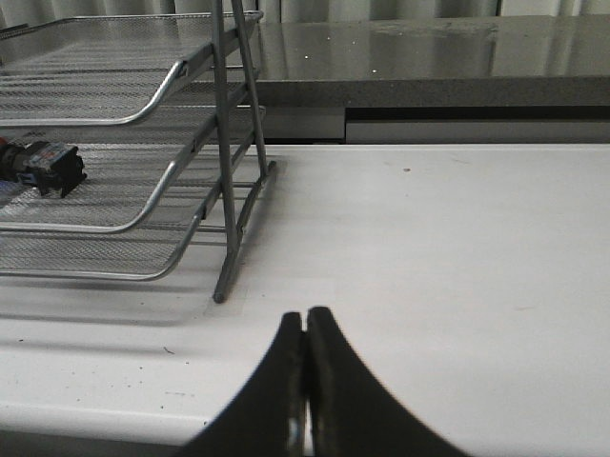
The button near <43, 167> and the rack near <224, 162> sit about 13.8 centimeters from each other.
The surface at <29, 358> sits 34.7 centimeters from the camera.
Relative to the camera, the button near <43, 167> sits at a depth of 34.3 centimeters.
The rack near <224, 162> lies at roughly 41.1 centimeters from the camera.
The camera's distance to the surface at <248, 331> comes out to 36.2 centimeters.
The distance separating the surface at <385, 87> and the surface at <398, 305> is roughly 35.2 centimeters.
